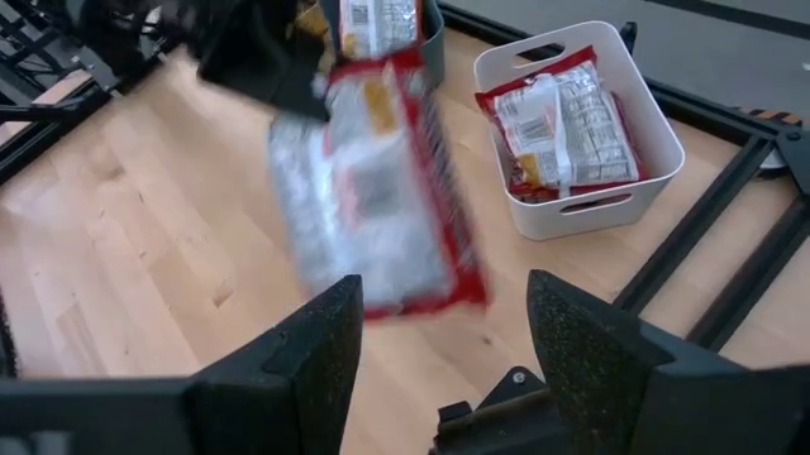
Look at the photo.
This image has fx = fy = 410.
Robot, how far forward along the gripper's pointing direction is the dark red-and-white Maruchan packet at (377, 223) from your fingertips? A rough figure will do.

0.10 m.

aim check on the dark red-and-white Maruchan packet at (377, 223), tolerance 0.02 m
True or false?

False.

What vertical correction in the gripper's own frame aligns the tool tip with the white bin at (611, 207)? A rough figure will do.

Down: 0.05 m.

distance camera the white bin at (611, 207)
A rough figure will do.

0.35 m.

